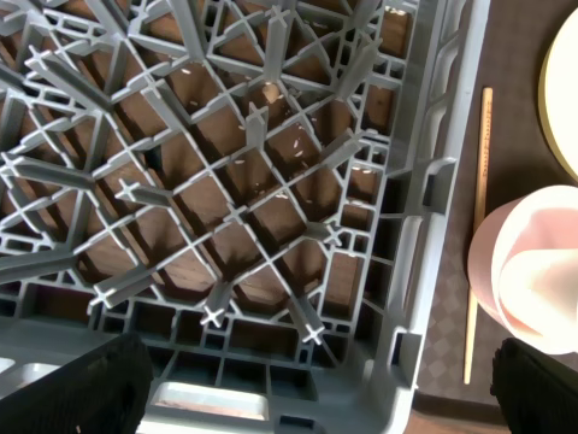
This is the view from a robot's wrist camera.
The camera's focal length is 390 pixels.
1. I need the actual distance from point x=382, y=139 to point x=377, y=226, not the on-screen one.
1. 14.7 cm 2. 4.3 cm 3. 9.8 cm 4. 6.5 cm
4
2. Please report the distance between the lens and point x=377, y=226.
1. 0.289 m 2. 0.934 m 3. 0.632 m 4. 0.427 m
1
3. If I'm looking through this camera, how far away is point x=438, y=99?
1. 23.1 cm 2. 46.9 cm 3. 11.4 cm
1
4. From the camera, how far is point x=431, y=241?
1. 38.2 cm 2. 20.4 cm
2
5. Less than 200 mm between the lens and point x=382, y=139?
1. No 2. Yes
1
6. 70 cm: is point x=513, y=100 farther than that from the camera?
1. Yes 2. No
2
